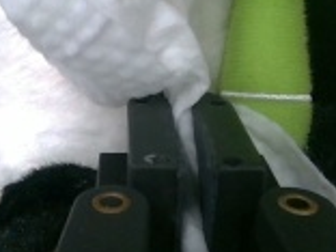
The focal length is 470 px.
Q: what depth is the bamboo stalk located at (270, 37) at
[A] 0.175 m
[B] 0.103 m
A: [B]
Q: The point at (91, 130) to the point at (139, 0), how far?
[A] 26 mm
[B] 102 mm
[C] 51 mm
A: [A]
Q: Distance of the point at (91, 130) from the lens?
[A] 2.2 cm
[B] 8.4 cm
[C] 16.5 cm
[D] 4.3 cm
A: [B]
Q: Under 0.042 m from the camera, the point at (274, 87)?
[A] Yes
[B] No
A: [B]
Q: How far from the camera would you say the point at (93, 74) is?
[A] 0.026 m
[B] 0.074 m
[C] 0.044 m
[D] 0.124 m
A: [B]
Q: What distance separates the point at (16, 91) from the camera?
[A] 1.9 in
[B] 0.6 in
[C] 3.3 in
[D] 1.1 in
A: [C]
